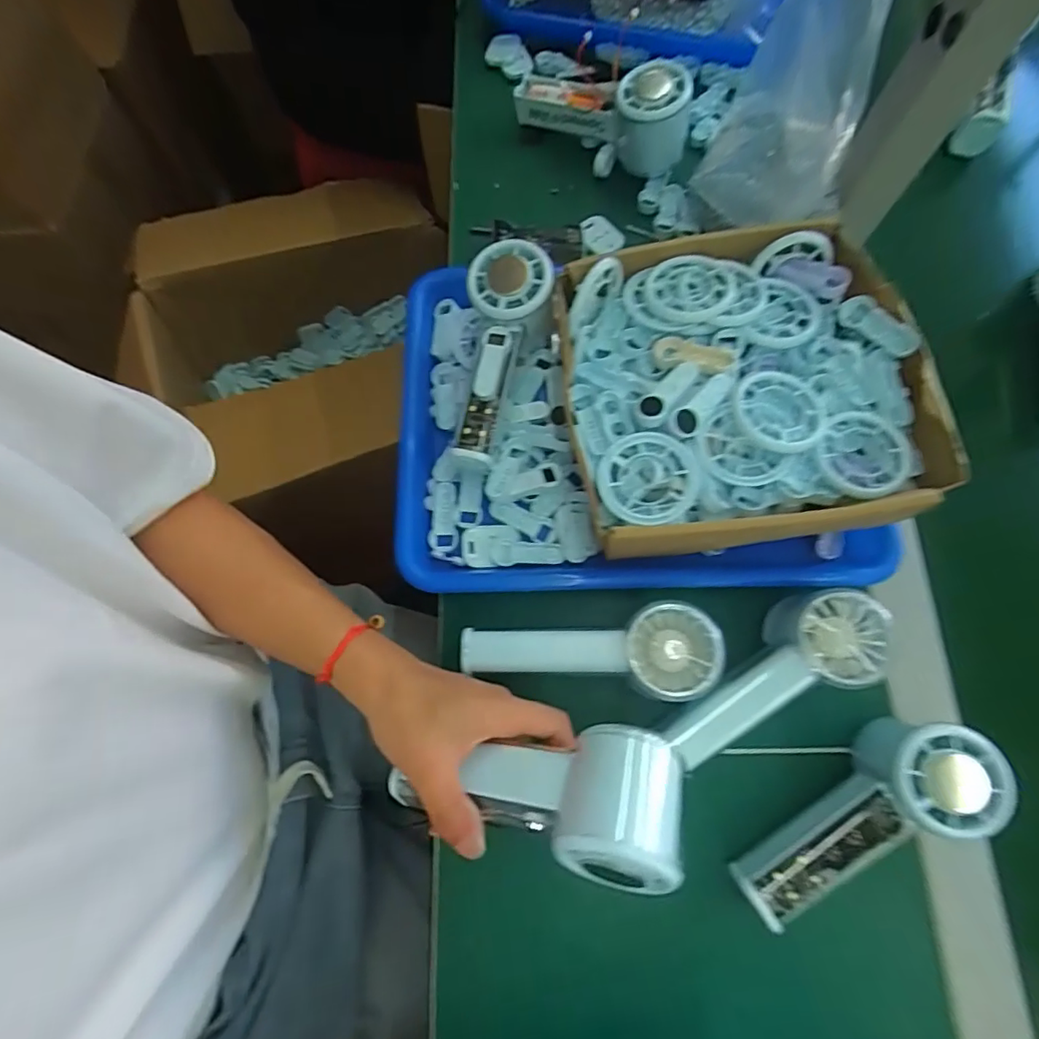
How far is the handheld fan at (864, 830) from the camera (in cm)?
31.6
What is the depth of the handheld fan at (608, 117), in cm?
46.5
